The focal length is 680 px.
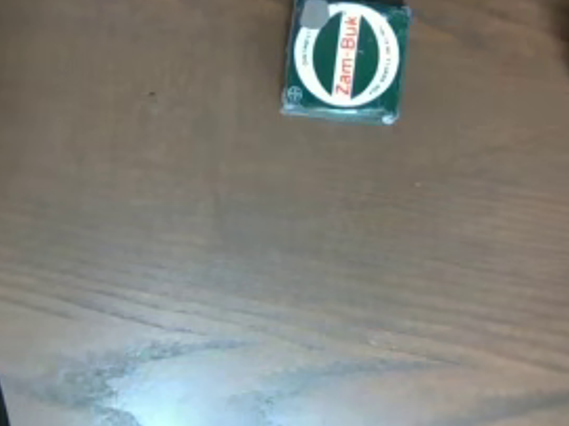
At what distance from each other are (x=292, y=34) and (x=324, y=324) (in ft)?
0.517

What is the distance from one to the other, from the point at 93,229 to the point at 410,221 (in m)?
0.173

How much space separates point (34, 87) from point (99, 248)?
0.310 feet

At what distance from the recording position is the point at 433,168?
380mm

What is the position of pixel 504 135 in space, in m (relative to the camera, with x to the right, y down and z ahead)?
(0.126, -0.045, 0.381)

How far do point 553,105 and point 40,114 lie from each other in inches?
11.29

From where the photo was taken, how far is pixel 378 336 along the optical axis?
1.244 ft

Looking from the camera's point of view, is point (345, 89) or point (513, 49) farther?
point (513, 49)

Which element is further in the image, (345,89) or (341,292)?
(341,292)

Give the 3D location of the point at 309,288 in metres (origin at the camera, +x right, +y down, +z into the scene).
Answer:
(0.014, 0.041, 0.378)

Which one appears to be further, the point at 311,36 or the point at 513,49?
the point at 513,49

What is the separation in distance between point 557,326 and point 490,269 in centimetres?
5.1

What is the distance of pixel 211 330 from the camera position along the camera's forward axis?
0.377 meters

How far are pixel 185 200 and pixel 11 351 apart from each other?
0.121 metres

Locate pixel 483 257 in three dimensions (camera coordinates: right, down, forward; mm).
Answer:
(113, 25, 380)

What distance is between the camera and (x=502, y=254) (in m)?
0.381

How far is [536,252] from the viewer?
1.250 ft

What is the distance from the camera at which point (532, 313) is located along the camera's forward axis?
38.1cm

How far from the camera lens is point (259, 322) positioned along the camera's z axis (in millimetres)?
378

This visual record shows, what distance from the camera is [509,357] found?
381 mm

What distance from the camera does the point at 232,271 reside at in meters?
0.377
